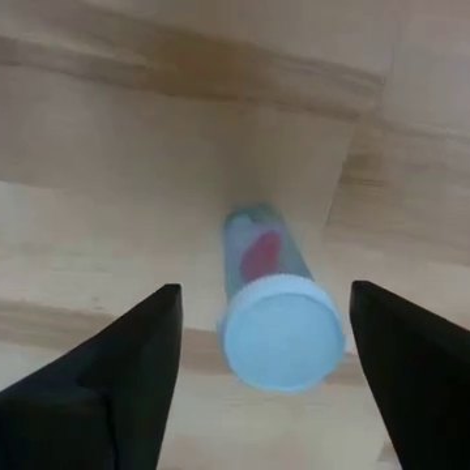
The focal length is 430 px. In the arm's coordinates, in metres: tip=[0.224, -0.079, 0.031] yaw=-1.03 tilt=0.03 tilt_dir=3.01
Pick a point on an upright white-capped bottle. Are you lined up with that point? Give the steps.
Upright white-capped bottle: at (272, 313)
Spot straight below the gripper: (277, 306)
Offset right in the image ≈ -0.003 m
Offset up in the image ≈ 0.009 m
Image right, in the arm's axes = (cos(yaw), sin(yaw)) = (cos(-1.03), sin(-1.03)) = (0.515, -0.857)
Image up, in the arm's axes = (-sin(yaw), cos(yaw)) = (0.857, 0.515)
Move = offset right × image right + offset up × image up = -0.003 × (0.515, -0.857) + 0.009 × (0.857, 0.515) = (0.006, 0.007) m
Goal = tip + move = (0.224, -0.079) + (0.006, 0.007) = (0.230, -0.072) m
Distance to move = √(0.006² + 0.007²) = 0.009 m
Lined up (within 0.02 m)? 0.009 < 0.02, so yes
